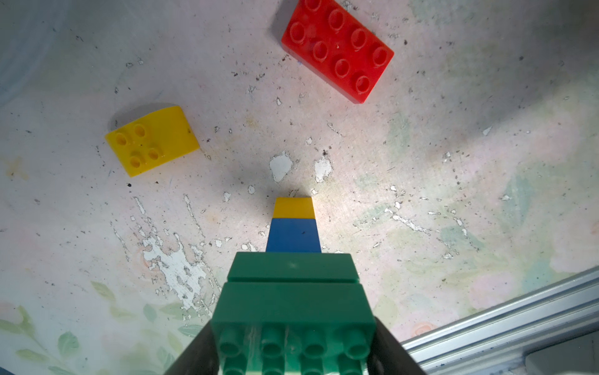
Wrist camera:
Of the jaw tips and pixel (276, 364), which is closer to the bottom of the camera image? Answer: pixel (276, 364)
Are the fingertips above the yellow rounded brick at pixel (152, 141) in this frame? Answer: no
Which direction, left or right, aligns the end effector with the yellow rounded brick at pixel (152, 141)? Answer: left
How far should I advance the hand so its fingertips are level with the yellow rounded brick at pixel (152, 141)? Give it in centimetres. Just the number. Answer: 9.0
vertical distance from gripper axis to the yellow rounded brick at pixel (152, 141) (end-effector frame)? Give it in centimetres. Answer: up 5.6
